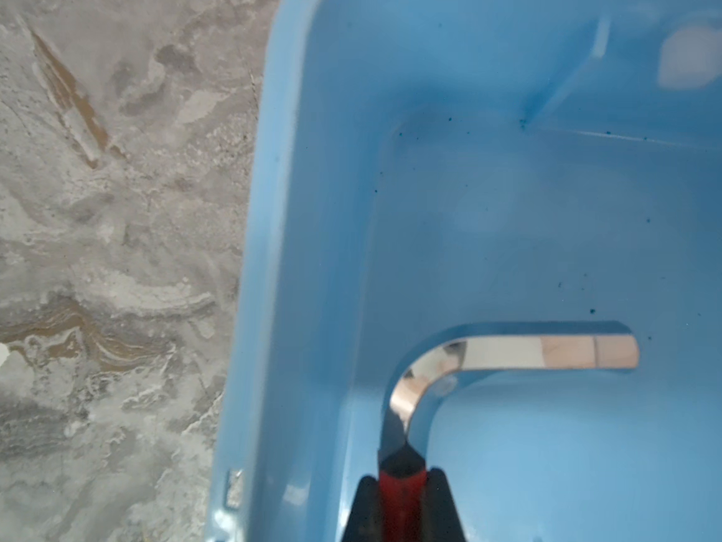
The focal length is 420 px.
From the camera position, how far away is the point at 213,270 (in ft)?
0.49

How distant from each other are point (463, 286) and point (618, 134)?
0.214 ft

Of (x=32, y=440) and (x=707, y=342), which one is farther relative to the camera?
(x=32, y=440)

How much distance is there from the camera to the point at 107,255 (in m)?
0.16

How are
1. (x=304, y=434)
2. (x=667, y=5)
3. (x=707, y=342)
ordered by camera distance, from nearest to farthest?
(x=667, y=5), (x=304, y=434), (x=707, y=342)

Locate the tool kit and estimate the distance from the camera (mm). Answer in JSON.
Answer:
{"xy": [628, 203], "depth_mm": 124}

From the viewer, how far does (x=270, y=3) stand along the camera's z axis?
0.14 metres

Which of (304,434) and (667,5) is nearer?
(667,5)

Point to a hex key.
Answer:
[526, 354]

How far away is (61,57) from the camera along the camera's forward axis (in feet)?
0.51

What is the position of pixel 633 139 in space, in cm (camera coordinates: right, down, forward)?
(8.4, -3.8, 12.2)

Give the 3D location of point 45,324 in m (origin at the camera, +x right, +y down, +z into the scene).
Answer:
(-0.116, 0.018, 0.163)

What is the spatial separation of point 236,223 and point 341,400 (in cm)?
6.7

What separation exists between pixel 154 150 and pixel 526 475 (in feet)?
0.54

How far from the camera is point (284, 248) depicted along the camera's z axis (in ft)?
0.23

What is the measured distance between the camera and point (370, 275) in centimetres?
13.5

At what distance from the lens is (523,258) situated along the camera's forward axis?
0.424 feet

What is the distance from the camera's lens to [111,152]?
0.15 metres
